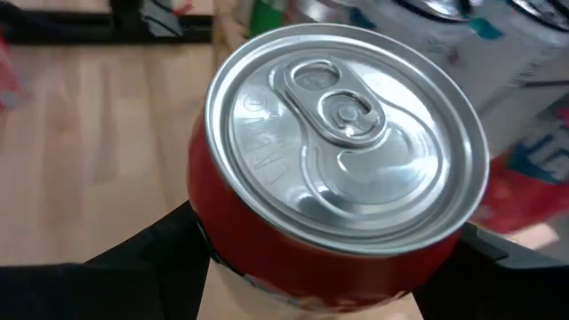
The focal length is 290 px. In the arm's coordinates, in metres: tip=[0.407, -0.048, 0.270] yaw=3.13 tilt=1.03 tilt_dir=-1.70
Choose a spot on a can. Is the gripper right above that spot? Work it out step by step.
Can: pixel (338, 178)
Spot straight below the gripper: (310, 206)
Error right in the image: about -0.007 m (measured parallel to the ground, though from here the point appears right of the landing spot)
Error up in the image: about -0.018 m (measured parallel to the ground, though from here the point appears above the landing spot)
Image right, in the arm's axes = (cos(yaw), sin(yaw)) = (cos(3.13), sin(3.13)) = (-1.000, 0.012)
Image up, in the arm's axes = (-sin(yaw), cos(yaw)) = (-0.012, -1.000)
Move = error right * image right + error up * image up = -0.007 * (-1.000, 0.012) + (-0.018) * (-0.012, -1.000) = (0.007, 0.018) m
Goal = tip + move = (0.407, -0.048) + (0.007, 0.018) = (0.414, -0.030) m
Length of the move = sqrt(0.007^2 + 0.018^2) = 0.019 m
Lined up (within 0.02 m)? 0.019 < 0.02, so yes
